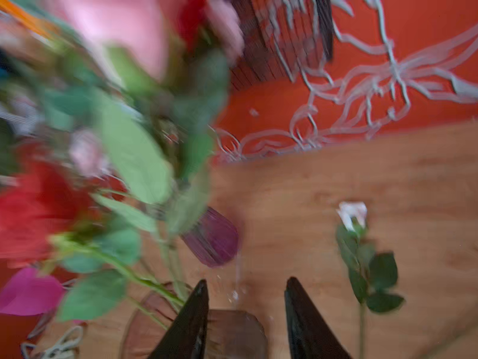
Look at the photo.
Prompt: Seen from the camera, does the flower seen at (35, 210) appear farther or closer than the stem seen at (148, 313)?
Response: closer

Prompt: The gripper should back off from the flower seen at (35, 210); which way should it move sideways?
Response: right

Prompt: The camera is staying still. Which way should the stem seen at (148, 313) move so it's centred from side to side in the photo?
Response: right

